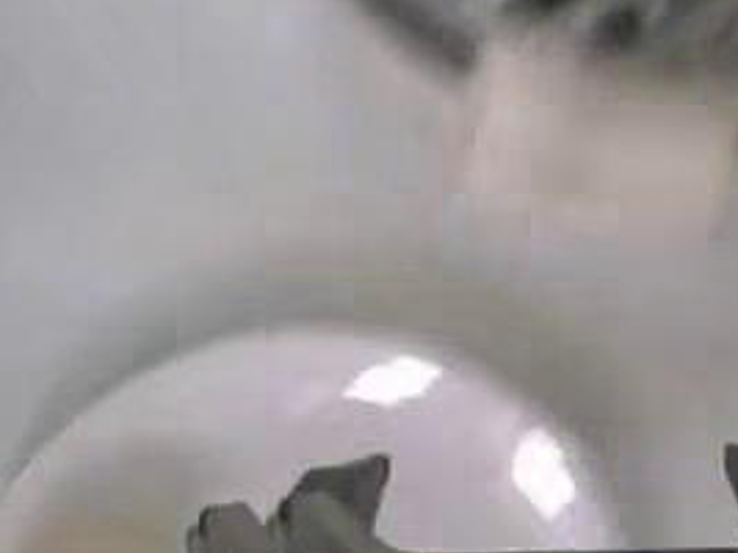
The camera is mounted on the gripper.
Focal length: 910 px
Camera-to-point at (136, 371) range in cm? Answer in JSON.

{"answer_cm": 46}

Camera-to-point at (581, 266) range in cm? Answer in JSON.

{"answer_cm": 46}

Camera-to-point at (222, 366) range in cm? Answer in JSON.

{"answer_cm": 44}

